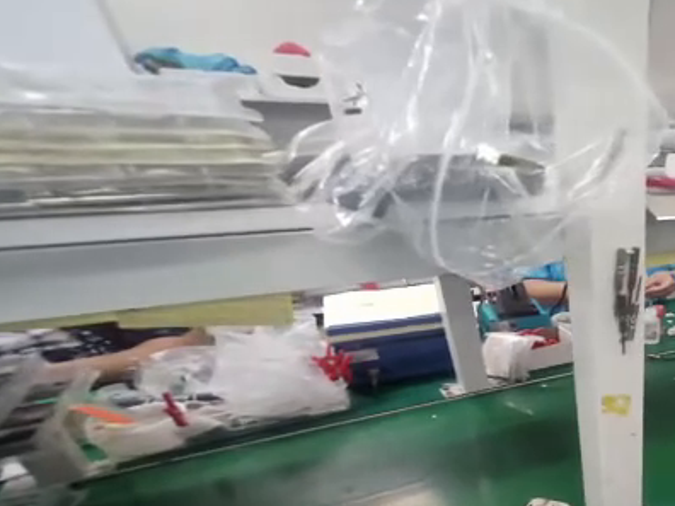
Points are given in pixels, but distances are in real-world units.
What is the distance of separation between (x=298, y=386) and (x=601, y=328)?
0.59 m

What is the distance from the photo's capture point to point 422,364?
0.89m

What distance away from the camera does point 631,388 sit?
34.0 centimetres

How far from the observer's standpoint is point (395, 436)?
81.7 cm

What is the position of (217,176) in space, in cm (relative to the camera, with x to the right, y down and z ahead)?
(-4.6, -4.2, 32.3)

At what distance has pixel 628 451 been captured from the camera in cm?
35.3

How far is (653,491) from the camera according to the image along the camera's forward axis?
48.3 centimetres

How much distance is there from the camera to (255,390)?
2.771ft

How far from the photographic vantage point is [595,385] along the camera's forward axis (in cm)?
34.1

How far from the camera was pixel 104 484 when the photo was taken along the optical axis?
33.92 inches

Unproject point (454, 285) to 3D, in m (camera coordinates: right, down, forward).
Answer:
(0.138, 0.046, 0.774)

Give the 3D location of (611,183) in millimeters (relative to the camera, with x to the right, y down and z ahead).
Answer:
(143, -63, 302)

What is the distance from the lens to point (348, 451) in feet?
2.64
